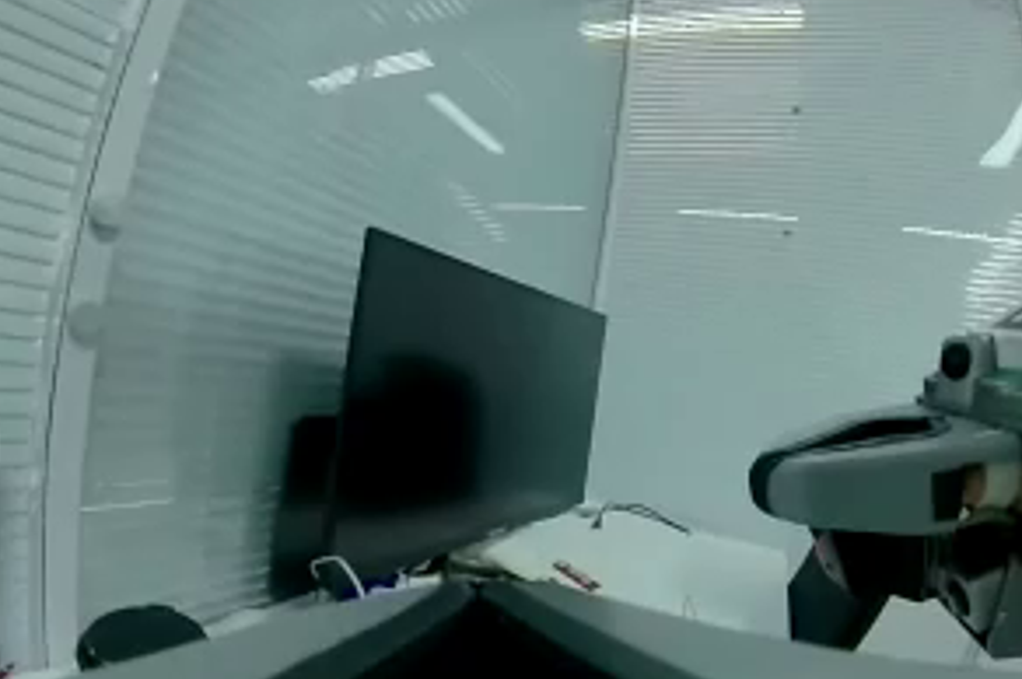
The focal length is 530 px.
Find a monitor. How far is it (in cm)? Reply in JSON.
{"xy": [470, 376], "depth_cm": 66.8}
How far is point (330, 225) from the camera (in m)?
0.662
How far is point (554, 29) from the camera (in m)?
1.139
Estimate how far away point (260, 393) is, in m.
0.596
